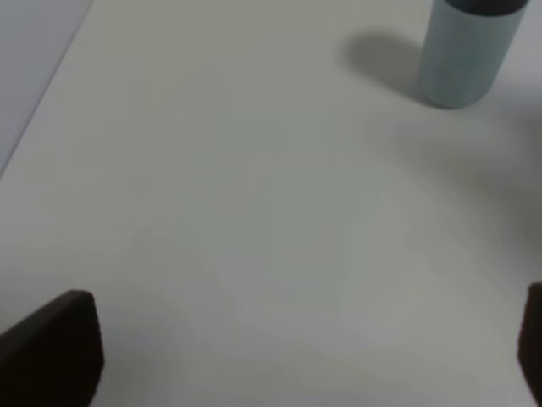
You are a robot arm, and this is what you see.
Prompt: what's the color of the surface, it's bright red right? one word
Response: White

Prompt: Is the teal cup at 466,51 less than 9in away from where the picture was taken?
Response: no

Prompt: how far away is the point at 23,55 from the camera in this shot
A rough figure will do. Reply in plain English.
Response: I'd estimate 18in.

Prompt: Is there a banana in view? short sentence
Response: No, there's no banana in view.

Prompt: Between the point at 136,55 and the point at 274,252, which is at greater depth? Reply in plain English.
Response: Probably the point at 136,55.

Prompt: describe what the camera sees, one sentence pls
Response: A mostly empty pale tabletop with a blue-green cup-like object near the top right and dark gripper tips at the lower left and right edges.

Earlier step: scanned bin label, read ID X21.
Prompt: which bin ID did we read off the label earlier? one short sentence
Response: The bin ID was X21.

